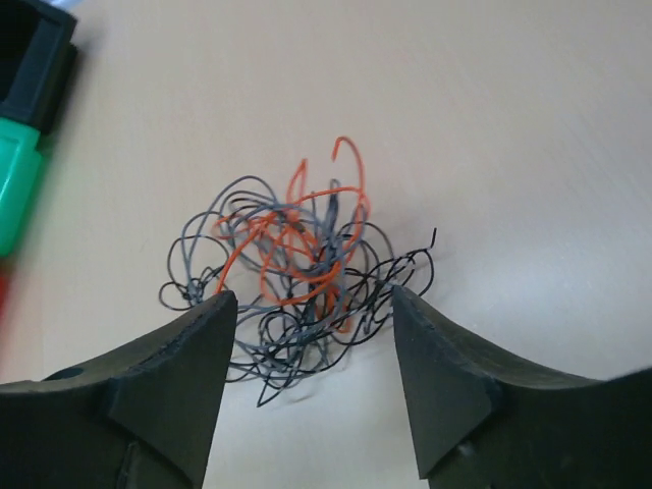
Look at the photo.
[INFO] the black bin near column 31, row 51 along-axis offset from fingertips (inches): 11.4
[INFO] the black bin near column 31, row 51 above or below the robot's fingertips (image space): above
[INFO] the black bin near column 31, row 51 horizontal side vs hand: left
